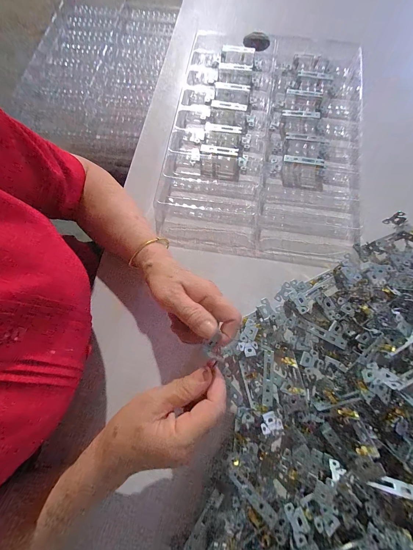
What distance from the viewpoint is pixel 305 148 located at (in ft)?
1.431

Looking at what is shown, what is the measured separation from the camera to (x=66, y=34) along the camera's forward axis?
649 millimetres

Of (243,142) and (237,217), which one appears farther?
(243,142)

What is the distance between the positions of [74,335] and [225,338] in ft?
0.546

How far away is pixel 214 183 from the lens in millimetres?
436

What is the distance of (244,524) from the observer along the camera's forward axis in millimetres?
272

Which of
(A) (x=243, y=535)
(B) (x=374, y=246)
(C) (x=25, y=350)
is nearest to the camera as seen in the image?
(C) (x=25, y=350)

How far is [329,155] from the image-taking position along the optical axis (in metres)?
0.444

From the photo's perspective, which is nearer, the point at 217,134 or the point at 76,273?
the point at 76,273

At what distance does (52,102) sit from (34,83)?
0.063m

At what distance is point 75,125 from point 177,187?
377 mm

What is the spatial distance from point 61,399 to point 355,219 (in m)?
0.481

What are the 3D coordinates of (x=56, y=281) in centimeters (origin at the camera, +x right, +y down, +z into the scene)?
(-15.7, 0.7, 25.0)

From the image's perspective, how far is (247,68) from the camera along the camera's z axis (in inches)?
19.73

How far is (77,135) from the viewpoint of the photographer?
23.59 inches

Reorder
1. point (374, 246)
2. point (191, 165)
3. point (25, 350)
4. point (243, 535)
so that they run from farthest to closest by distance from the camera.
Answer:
point (191, 165)
point (374, 246)
point (243, 535)
point (25, 350)

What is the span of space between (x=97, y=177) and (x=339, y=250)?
403 millimetres

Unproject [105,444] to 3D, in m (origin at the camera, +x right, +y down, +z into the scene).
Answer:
(-0.092, 0.155, 0.218)

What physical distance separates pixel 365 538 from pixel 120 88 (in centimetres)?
88.9

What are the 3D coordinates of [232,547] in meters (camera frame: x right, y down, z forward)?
(0.029, 0.306, 0.267)

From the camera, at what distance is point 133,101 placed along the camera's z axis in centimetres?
57.5

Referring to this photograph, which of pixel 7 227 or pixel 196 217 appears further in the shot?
pixel 196 217

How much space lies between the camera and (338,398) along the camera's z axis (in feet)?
0.968
